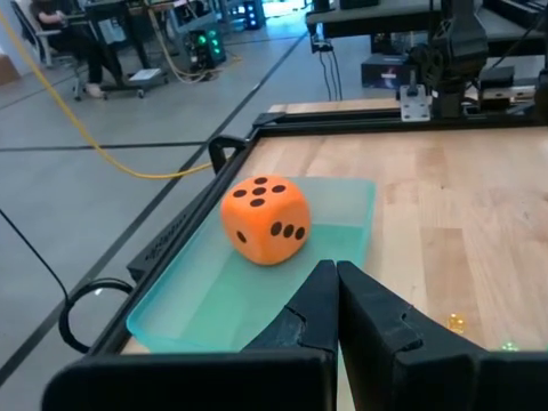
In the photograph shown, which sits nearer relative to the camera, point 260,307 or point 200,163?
point 260,307

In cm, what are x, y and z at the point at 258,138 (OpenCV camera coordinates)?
(-2.9, -13.1, 73.4)

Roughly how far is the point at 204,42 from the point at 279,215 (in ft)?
15.318

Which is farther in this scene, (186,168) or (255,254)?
(186,168)

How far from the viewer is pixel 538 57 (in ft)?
2.834

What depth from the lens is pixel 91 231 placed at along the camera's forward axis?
83.34 inches

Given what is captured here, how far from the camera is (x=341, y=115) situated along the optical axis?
73.8cm

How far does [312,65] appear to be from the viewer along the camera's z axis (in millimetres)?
4058

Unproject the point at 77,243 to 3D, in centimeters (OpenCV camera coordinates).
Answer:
(-104.5, 20.4, 203.6)

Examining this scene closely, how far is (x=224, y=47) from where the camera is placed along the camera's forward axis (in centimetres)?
488.3

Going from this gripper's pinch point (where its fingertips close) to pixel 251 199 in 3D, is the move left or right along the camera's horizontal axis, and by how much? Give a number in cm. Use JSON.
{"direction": "left", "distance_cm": 4.2}

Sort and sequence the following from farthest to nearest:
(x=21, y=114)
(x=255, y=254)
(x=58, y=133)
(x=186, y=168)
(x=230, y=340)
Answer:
(x=21, y=114) > (x=58, y=133) > (x=186, y=168) > (x=255, y=254) > (x=230, y=340)

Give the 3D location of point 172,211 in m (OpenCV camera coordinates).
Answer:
(-0.570, 0.036, 2.146)

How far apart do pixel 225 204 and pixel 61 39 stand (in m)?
4.683

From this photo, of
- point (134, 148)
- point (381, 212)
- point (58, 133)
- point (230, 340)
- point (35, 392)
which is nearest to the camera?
point (230, 340)

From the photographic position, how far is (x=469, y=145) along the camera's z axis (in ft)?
1.909

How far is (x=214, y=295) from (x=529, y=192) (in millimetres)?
419

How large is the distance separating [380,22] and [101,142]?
2834 mm

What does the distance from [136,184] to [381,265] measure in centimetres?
232.3

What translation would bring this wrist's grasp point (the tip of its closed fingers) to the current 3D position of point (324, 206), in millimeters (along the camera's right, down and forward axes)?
(47, -19, 363)

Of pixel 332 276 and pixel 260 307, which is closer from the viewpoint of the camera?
pixel 332 276

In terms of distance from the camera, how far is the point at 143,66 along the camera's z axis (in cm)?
452.9

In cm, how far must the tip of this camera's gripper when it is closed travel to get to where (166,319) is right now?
30.6

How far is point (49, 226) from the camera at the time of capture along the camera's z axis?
7.313 feet

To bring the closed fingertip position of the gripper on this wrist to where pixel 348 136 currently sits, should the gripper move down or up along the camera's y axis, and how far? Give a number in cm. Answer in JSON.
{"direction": "up", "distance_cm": 14.9}

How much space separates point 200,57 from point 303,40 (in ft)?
4.682

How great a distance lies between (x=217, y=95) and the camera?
377.7 centimetres
